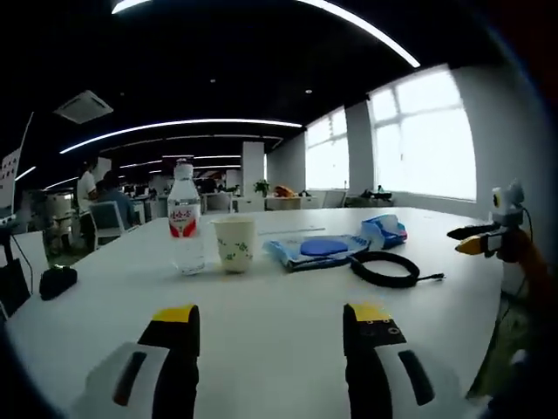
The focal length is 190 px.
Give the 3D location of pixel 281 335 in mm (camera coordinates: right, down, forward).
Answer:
(4, 112, 155)

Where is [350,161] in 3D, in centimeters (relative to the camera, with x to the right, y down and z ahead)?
(141.4, -112.5, 319.5)

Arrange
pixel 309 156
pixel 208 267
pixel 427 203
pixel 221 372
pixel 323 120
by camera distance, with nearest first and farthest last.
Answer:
1. pixel 221 372
2. pixel 208 267
3. pixel 427 203
4. pixel 323 120
5. pixel 309 156

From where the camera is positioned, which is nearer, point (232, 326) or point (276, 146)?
point (232, 326)

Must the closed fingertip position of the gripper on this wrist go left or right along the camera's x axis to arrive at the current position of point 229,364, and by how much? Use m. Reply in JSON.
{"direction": "left", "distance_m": 0.036}

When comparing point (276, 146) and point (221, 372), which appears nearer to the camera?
point (221, 372)

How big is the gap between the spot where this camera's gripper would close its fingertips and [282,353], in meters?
0.066

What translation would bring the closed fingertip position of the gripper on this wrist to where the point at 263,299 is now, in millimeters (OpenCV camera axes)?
(-14, 50, 96)

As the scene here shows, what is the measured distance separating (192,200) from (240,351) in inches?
8.62

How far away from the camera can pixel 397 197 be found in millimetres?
2214

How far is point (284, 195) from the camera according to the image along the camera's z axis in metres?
3.655

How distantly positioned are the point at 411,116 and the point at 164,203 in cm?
370.6

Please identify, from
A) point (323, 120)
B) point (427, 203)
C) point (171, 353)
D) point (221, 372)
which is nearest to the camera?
point (171, 353)

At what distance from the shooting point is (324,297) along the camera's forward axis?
222mm

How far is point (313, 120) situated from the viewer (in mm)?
4399

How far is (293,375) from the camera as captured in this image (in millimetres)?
106

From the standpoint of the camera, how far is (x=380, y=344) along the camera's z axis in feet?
0.187

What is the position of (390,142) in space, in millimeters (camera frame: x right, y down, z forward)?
(1756, -1211, 2277)

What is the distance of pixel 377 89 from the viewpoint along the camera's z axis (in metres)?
2.189

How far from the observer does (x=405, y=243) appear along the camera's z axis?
0.416 meters

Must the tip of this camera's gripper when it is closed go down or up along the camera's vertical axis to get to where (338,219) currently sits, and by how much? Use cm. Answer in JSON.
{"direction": "up", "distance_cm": 5.7}

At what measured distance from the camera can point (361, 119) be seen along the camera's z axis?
273.8cm

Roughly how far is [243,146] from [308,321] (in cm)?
595.8

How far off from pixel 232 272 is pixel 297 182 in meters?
5.107

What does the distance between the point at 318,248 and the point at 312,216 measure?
0.589 meters

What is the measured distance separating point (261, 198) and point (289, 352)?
3.338 m

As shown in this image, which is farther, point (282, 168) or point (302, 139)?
point (282, 168)
